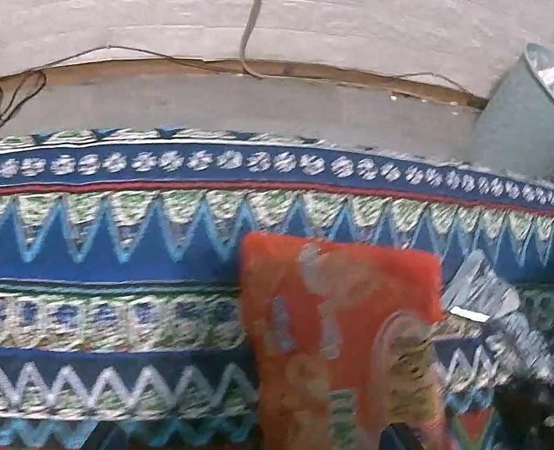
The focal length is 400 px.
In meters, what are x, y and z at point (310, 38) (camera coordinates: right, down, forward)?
(0.068, -0.370, 0.727)

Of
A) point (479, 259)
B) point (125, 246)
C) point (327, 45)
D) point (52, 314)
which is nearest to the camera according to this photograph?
point (52, 314)

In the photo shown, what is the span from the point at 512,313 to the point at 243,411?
17.4 cm

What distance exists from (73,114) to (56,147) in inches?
23.67

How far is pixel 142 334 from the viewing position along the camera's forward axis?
163 mm

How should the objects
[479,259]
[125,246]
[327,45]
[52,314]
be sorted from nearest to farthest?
[52,314] < [125,246] < [479,259] < [327,45]

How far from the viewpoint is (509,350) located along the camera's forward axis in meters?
0.206

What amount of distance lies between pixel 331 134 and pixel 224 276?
2.023ft

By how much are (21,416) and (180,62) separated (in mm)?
748

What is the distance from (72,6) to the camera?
0.583 meters

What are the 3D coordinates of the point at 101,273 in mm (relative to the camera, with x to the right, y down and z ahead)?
(-79, 19, 170)

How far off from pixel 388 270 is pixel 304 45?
2.255ft

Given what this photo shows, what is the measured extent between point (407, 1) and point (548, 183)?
0.548m

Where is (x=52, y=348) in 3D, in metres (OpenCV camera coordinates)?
(-0.097, 0.049, 0.147)

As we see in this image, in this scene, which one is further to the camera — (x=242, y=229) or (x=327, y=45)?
(x=327, y=45)

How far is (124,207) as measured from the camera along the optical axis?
0.183 m

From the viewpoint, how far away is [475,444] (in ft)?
0.587

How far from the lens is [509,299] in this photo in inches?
8.59

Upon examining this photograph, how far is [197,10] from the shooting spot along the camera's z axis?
64.9 centimetres

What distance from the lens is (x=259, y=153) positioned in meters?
0.202

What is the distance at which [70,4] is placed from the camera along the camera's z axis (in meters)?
0.579

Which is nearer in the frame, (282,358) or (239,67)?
(282,358)

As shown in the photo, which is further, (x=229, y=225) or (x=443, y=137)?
(x=443, y=137)
